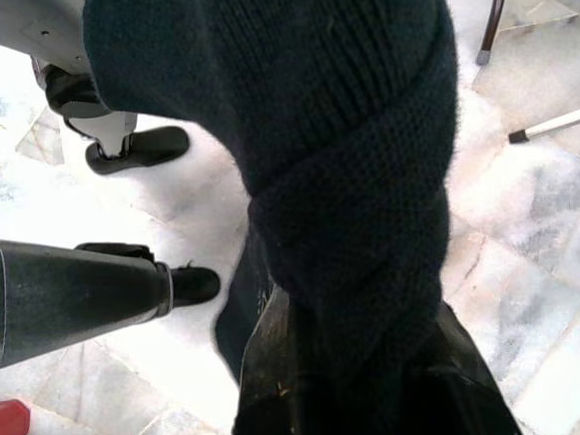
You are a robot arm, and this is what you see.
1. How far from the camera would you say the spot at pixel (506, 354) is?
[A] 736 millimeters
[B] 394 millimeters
A
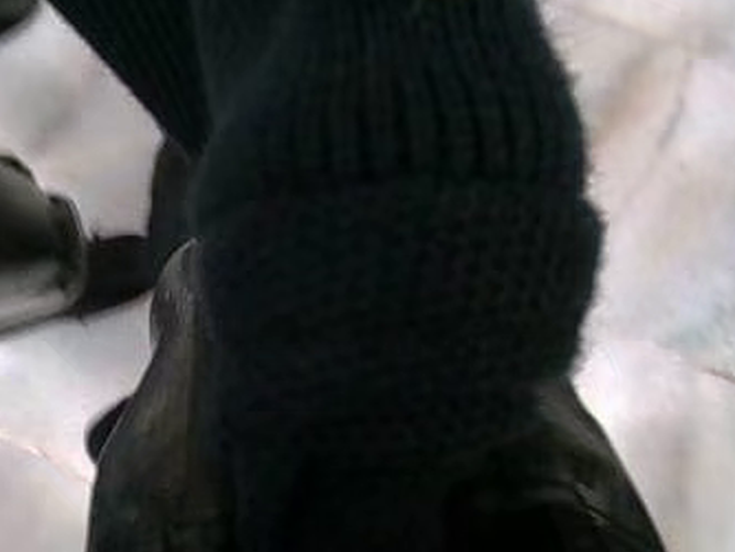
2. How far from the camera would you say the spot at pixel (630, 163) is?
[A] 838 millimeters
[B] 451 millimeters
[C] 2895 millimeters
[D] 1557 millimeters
A
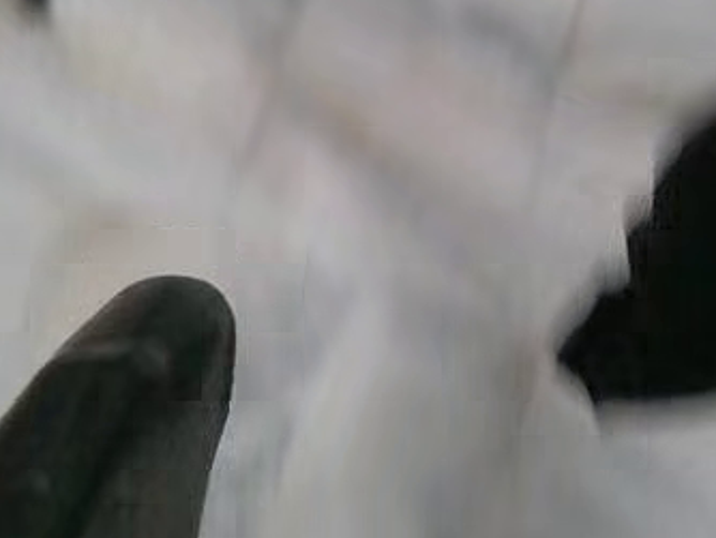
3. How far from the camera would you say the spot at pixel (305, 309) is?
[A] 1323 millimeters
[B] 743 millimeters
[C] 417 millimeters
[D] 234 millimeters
B
